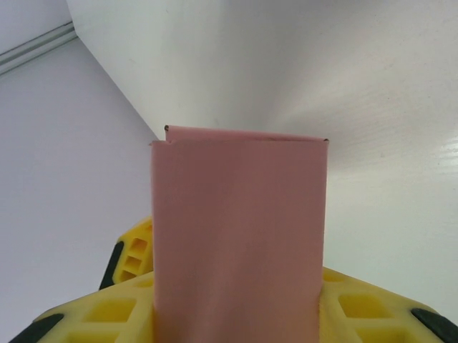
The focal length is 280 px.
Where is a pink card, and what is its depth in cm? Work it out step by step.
Location: (239, 196)
Edge pixels: (154, 234), (322, 241)
Apparent size = √((322 - 154)² + (241 - 234)²) = 168 px
Actual size ≈ 4.0 cm
Distance = focal length × actual size / apparent size = 280 × 4.0 / 168 = 6.7 cm
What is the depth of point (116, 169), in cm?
67.3
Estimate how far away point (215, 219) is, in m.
0.06
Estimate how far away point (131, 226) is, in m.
0.69
